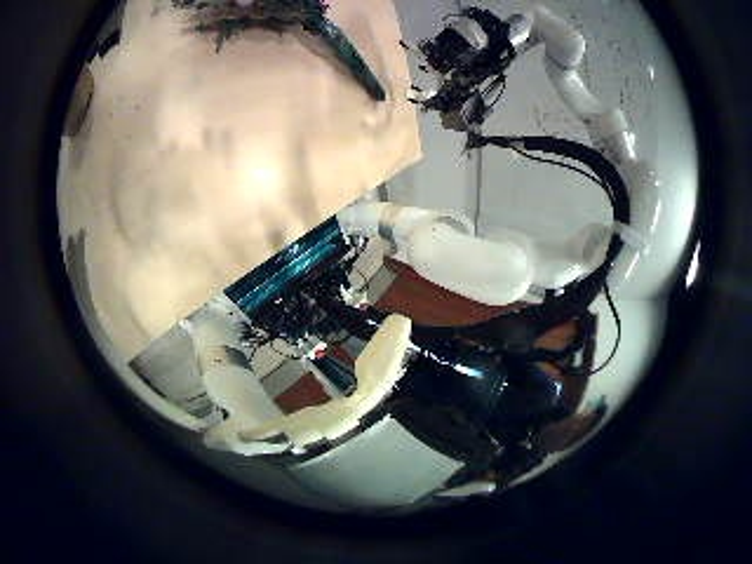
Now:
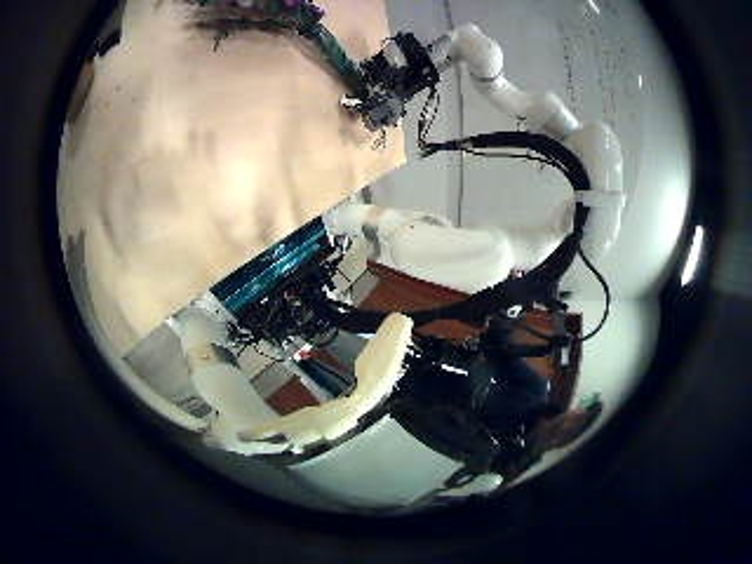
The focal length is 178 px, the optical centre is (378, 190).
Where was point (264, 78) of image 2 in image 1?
[271, 77]
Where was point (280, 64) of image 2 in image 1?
[287, 62]
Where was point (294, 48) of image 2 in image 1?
[300, 44]
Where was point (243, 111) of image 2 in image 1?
[251, 112]
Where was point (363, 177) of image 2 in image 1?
[378, 175]
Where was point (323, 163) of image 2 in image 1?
[336, 161]
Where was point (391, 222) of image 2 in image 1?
[408, 221]
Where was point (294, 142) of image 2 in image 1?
[306, 141]
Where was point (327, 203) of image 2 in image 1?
[343, 202]
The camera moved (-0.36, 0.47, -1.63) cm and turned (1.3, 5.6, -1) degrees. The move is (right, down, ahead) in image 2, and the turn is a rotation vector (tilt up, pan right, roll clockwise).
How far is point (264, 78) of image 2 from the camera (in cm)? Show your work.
In image 1: (271, 77)
Lens distortion: too large to triangulate
Depth ≈ 25.5 cm
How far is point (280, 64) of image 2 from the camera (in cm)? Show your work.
In image 1: (287, 62)
Lens distortion: too large to triangulate
Depth ≈ 27.2 cm
